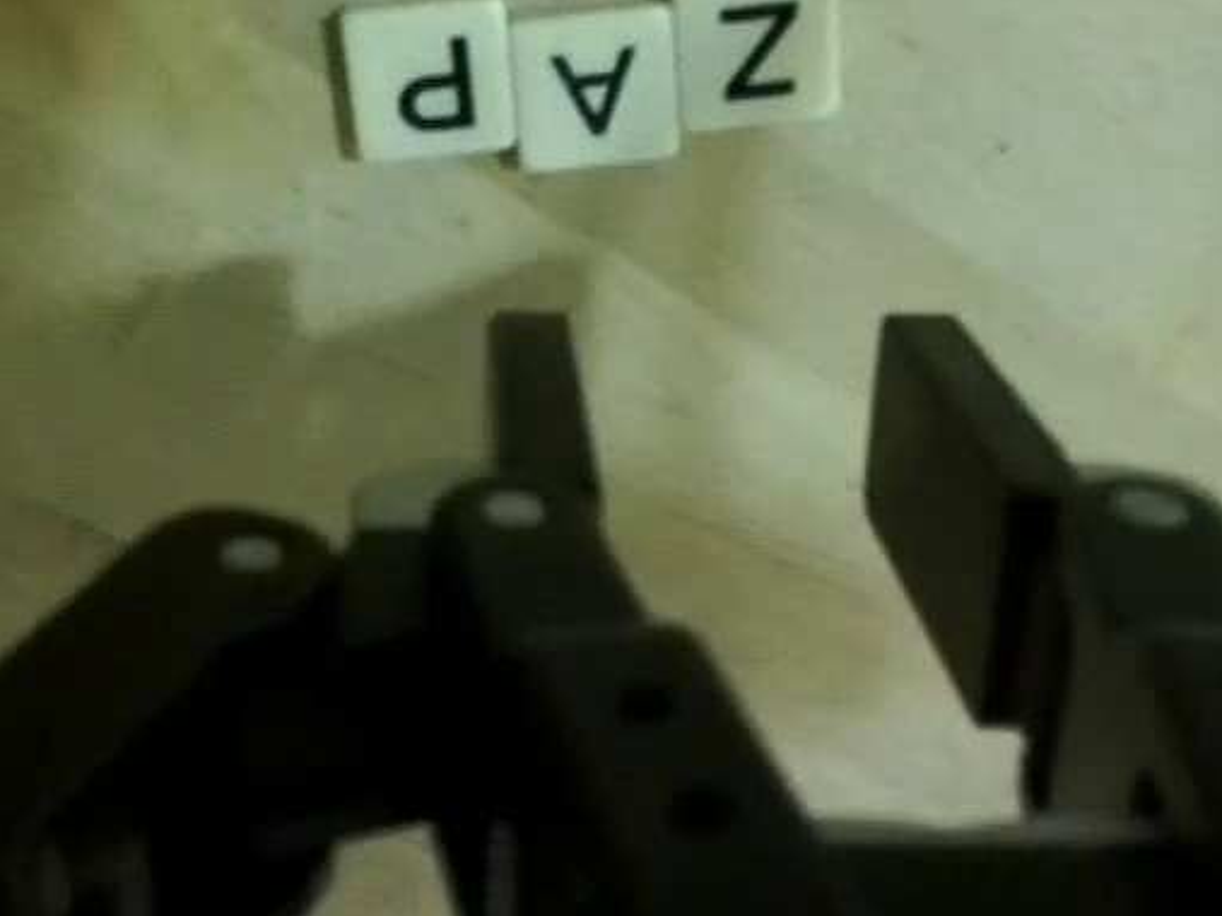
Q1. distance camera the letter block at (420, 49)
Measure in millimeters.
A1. 203

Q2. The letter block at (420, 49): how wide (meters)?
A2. 0.019

